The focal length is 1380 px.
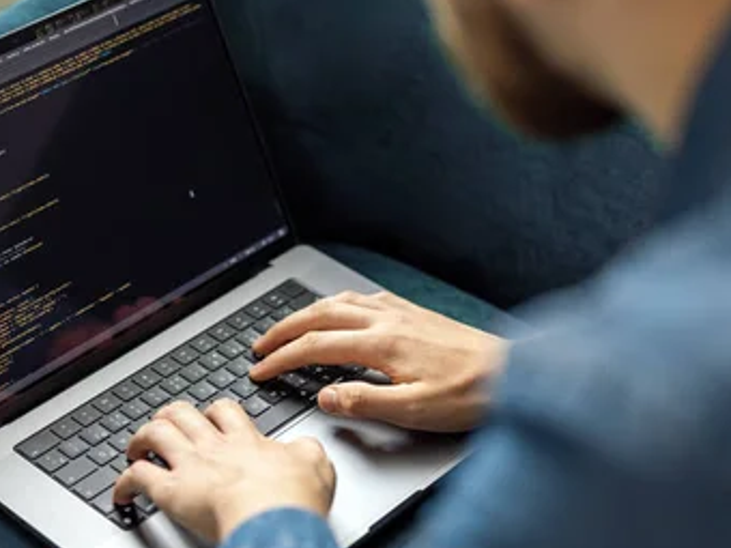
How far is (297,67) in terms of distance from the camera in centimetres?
123

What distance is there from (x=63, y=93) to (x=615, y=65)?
1.75ft

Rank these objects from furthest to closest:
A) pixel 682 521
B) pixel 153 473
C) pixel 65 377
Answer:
1. pixel 65 377
2. pixel 153 473
3. pixel 682 521

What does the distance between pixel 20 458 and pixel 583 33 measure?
1.85ft

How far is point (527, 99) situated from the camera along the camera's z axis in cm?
74

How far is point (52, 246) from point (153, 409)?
0.48 feet

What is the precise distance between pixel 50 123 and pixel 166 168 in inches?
4.6

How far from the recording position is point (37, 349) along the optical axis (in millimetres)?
1043

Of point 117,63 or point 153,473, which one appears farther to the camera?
point 117,63

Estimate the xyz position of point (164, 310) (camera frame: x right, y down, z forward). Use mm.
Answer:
(-165, 30, 1130)

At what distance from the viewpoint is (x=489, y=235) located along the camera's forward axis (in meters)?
1.24

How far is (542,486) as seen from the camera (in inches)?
20.5

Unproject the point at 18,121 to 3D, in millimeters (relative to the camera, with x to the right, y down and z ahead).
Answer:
(-259, -114, 1021)

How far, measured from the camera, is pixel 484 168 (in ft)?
4.00

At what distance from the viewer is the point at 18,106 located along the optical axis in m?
1.02

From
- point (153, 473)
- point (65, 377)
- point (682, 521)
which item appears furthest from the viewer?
point (65, 377)

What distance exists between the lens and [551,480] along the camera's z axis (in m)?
0.52

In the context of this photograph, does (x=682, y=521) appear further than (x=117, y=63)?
No

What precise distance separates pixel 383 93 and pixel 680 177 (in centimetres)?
61

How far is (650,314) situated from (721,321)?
0.03 metres

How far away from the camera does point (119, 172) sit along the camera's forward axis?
109cm

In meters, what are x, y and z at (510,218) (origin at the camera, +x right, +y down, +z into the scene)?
(0.13, -0.05, 1.22)

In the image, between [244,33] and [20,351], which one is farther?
[244,33]
